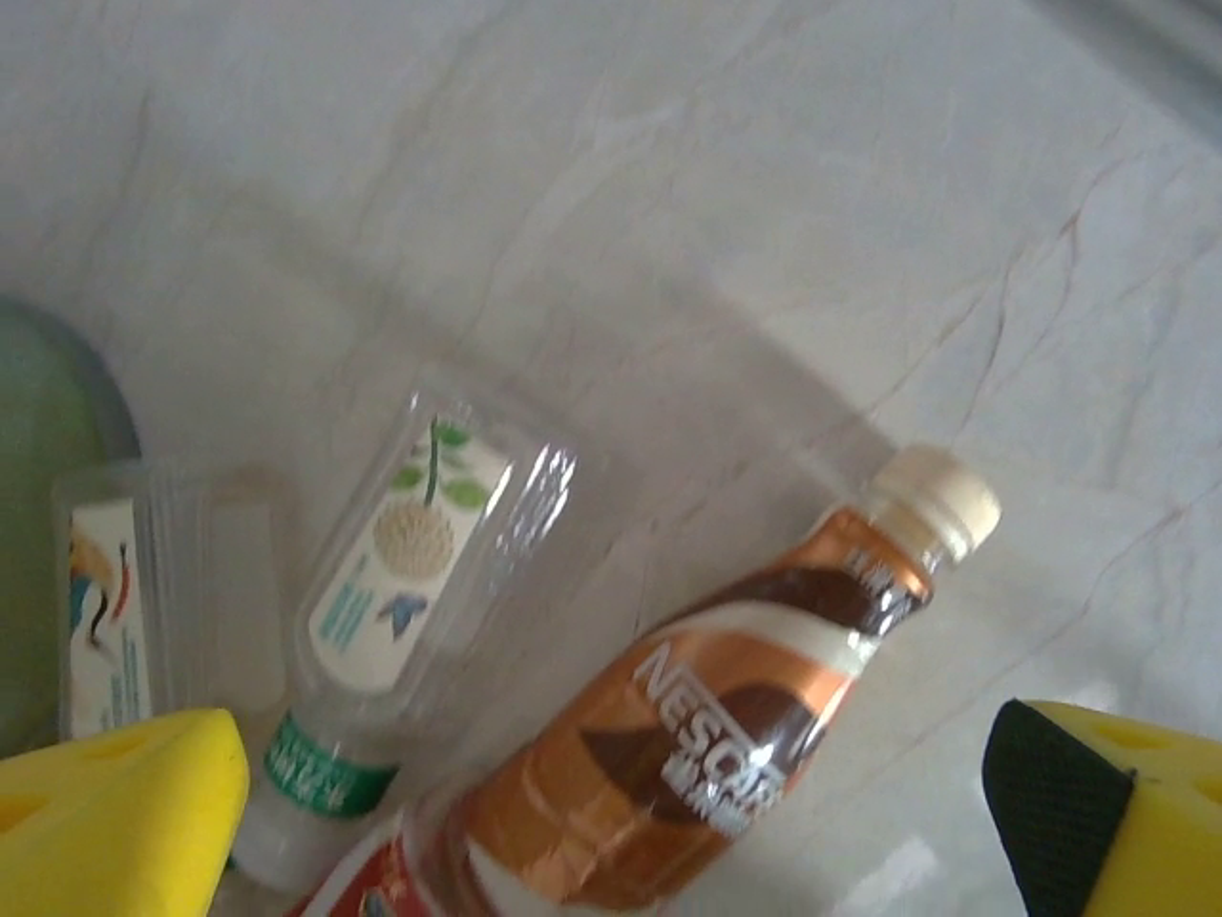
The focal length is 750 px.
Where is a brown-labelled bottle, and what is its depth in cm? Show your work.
Location: (745, 726)
Opposite edges: (644, 636), (780, 799)
Span in pixels = sqrt((780 - 644)^2 + (799 - 636)^2) = 212 px
Real span: about 5.2 cm
Distance from the camera = focal length * real span / span in pixels = 750 * 5.2 / 212 = 18.4 cm
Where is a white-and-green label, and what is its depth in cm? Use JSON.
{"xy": [411, 575], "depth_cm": 20.3}
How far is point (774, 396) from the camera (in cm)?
23.9
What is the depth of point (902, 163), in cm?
23.4
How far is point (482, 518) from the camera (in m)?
0.20
